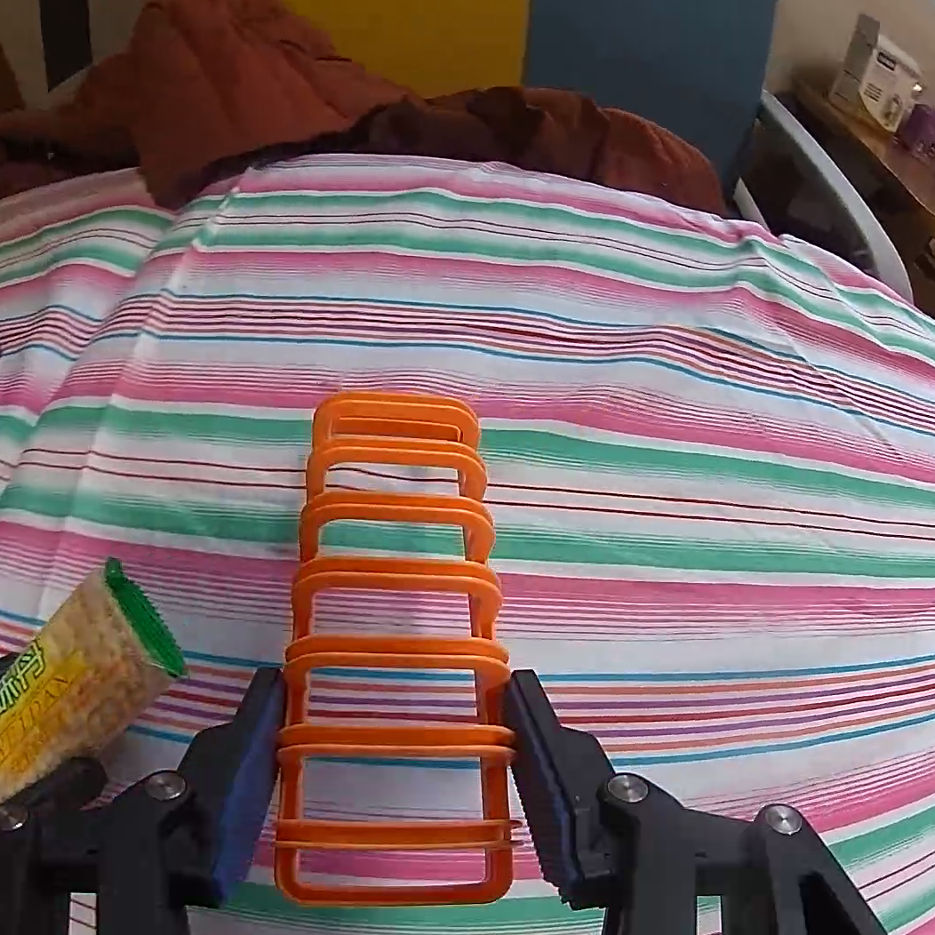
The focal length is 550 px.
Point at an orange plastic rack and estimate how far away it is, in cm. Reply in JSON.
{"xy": [354, 426], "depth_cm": 15.7}
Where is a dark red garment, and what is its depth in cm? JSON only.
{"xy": [226, 81], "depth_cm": 26.4}
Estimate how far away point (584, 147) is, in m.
0.318
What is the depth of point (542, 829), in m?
0.081
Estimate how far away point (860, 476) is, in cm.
21.4
